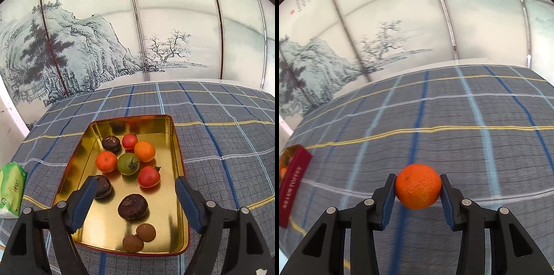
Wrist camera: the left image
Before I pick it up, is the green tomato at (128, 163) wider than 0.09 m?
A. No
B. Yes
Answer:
A.
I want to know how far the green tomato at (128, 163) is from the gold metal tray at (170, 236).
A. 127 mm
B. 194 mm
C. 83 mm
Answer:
A.
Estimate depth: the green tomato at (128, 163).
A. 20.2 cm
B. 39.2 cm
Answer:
A.
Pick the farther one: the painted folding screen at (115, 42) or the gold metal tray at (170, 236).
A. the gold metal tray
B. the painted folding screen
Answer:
B.
